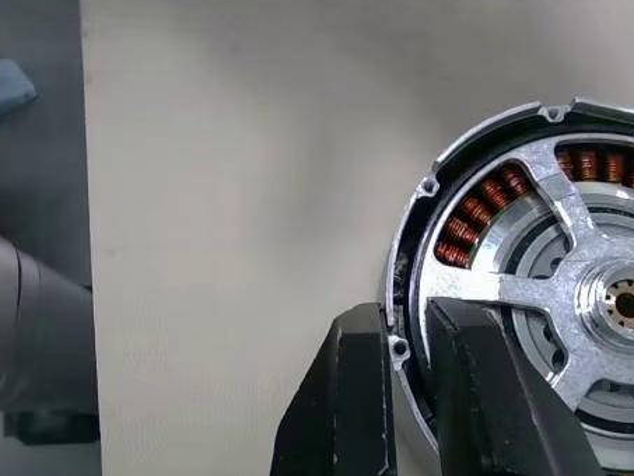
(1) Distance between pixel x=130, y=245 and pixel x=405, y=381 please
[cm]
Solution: roughly 6.4 centimeters
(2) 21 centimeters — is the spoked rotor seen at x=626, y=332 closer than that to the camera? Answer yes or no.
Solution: yes
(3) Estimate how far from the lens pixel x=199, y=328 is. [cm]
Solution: roughly 11.5 centimeters
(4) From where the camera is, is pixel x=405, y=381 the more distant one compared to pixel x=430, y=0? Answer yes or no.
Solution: no
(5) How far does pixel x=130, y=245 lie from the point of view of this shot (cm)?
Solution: roughly 11.9 centimeters
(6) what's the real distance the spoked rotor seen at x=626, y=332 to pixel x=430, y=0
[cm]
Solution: roughly 10.8 centimeters
